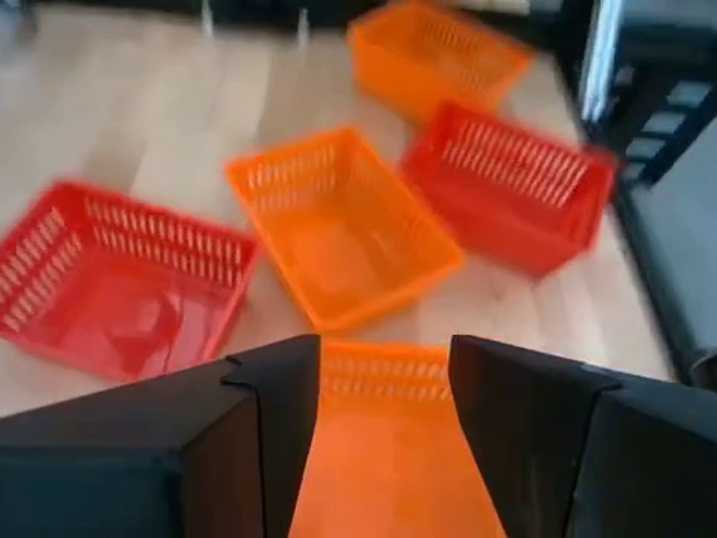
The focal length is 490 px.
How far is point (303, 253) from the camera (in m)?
0.394
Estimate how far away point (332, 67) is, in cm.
55.9
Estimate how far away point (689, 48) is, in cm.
62.4
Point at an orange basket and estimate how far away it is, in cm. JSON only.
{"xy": [383, 447], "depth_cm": 31.0}
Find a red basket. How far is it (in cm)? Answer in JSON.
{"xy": [511, 178], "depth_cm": 44.3}
